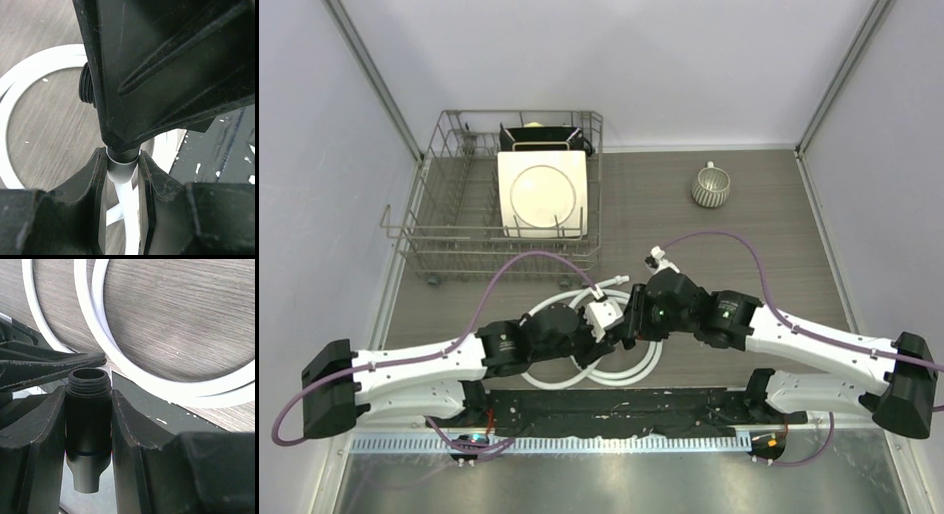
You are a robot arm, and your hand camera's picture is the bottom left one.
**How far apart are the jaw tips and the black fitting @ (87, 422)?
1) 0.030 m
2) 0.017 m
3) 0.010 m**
1) 0.030 m

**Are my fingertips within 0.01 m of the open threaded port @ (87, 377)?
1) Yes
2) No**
2) No

